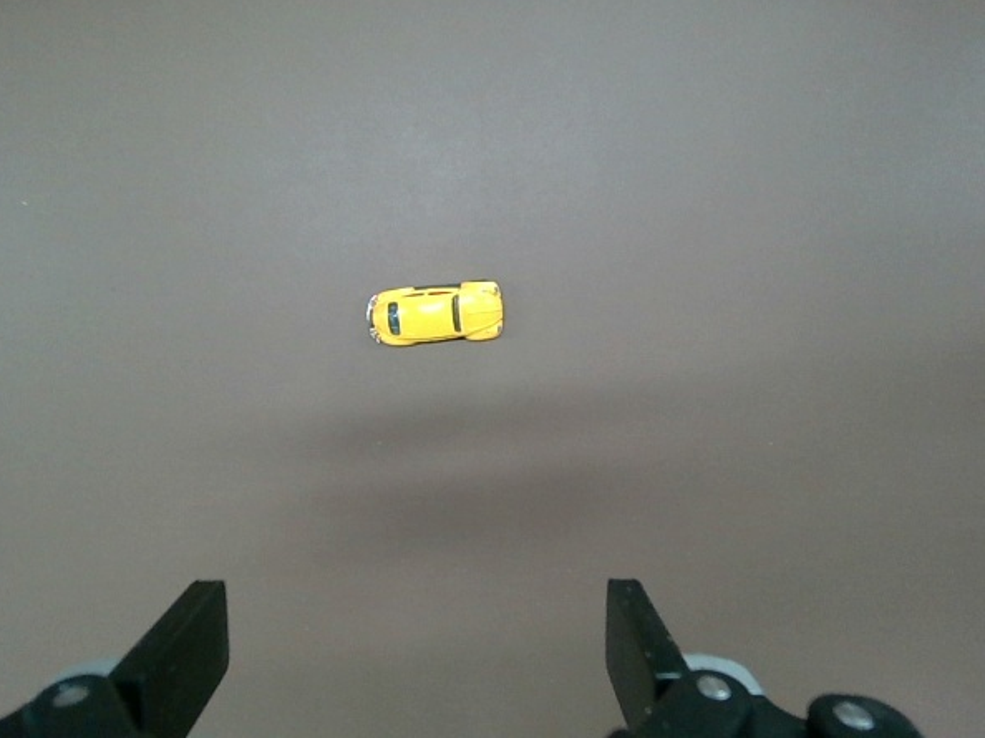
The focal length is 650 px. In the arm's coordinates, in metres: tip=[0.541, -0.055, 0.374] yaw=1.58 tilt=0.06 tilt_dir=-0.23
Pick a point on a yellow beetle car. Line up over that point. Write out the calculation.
Yellow beetle car: pixel (405, 315)
Spot straight below the gripper: (454, 353)
Gap right in the picture ≈ -0.038 m
Gap up in the picture ≈ 0.035 m
Picture right, in the arm's axes = (cos(yaw), sin(yaw)) = (cos(1.58), sin(1.58)) = (-0.009, 1.000)
Picture up, in the arm's axes = (-sin(yaw), cos(yaw)) = (-1.000, -0.009)
Move = gap right × picture right + gap up × picture up = -0.038 × (-0.009, 1.000) + 0.035 × (-1.000, -0.009) = (-0.035, -0.038) m
Goal = tip + move = (0.541, -0.055) + (-0.035, -0.038) = (0.506, -0.093) m
Distance to move = √((-0.035)² + (-0.038)²) = 0.052 m
Already lined up (within 0.02 m)? 0.052 ≥ 0.02, so no
